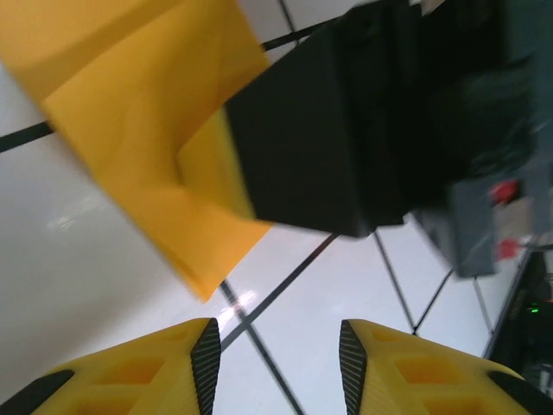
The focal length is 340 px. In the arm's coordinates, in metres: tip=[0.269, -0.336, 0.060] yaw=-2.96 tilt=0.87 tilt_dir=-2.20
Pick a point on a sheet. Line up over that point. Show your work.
Sheet: pixel (148, 112)
Where the gripper would land: (194, 307)
Gap right in the picture: about -0.021 m
Gap up in the picture: about 0.072 m
Picture right, in the arm's axes = (cos(yaw), sin(yaw)) = (cos(-2.96), sin(-2.96)) = (-0.984, -0.181)
Picture up, in the arm's axes = (-sin(yaw), cos(yaw)) = (0.181, -0.984)
Move = gap right * picture right + gap up * picture up = -0.021 * (-0.984, -0.181) + 0.072 * (0.181, -0.984) = (0.034, -0.067) m
Goal = tip + move = (0.269, -0.336) + (0.034, -0.067) = (0.303, -0.403) m
Length of the move = sqrt(0.034^2 + (-0.067)^2) = 0.075 m
Lined up before the move (within 0.02 m)? 0.075 >= 0.02, so no
